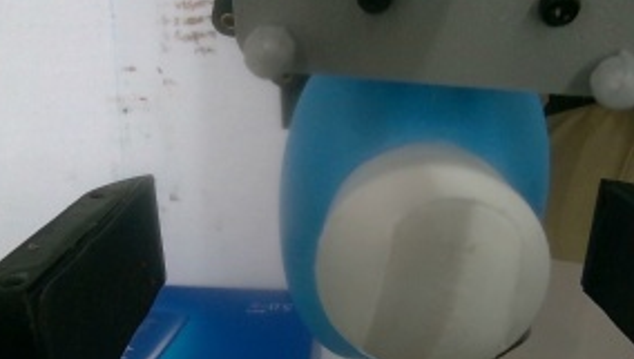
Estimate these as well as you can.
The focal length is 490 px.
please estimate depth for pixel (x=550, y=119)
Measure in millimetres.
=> about 525mm
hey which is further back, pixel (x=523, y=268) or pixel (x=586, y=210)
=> pixel (x=586, y=210)
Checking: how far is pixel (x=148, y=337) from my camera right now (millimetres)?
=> about 330mm
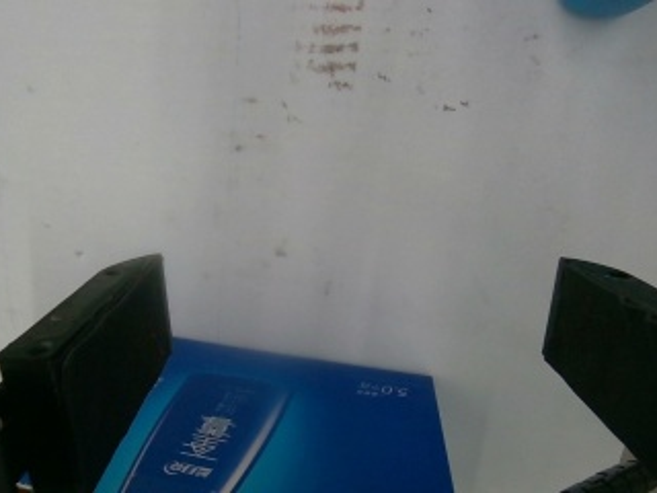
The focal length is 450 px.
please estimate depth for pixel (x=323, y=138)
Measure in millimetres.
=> about 290mm
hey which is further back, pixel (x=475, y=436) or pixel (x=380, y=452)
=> pixel (x=475, y=436)
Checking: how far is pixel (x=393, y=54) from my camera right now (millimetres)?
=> about 275mm
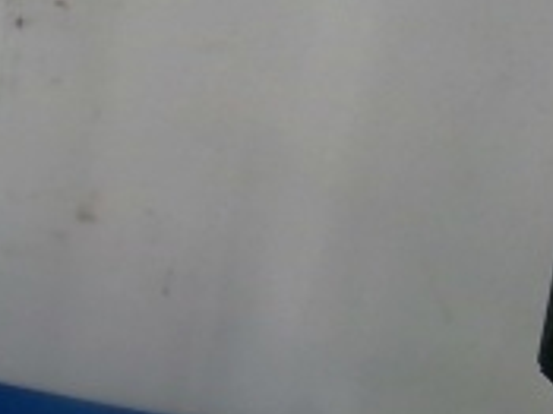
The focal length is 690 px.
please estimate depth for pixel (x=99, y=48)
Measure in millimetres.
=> about 247mm
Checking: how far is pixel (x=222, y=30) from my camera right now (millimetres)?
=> about 247mm
